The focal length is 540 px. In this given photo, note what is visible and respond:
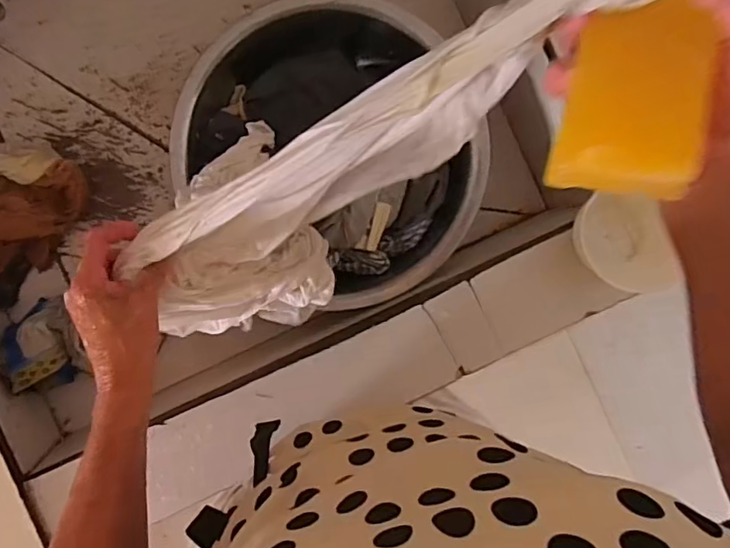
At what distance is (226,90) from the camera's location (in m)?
0.646

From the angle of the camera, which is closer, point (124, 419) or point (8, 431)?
point (124, 419)

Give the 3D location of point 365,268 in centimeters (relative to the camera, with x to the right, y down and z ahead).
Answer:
(-0.5, -0.7, 64.1)

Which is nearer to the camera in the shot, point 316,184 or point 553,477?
point 553,477

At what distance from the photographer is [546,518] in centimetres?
22.3

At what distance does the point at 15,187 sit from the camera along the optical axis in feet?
1.869

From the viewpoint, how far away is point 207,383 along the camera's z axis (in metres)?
0.675

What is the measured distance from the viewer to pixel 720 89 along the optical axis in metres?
0.316

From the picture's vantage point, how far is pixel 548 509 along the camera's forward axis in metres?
0.228

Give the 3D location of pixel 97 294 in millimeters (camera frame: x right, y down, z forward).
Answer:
(-205, 16, 380)

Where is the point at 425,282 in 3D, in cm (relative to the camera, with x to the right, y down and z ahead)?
(5.9, 0.9, 60.8)

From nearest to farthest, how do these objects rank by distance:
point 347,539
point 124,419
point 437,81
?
point 347,539
point 437,81
point 124,419

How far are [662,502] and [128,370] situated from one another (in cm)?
32.0

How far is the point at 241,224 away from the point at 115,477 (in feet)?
0.733

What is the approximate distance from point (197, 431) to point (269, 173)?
318mm

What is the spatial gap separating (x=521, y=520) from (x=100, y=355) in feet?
0.990

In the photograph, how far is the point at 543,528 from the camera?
0.219 metres

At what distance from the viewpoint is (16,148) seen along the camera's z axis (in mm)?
579

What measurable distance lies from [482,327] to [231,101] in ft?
1.293

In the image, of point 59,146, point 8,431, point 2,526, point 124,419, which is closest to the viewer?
point 124,419

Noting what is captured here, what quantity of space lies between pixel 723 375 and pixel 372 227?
1.126ft

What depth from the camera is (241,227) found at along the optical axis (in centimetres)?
46.1
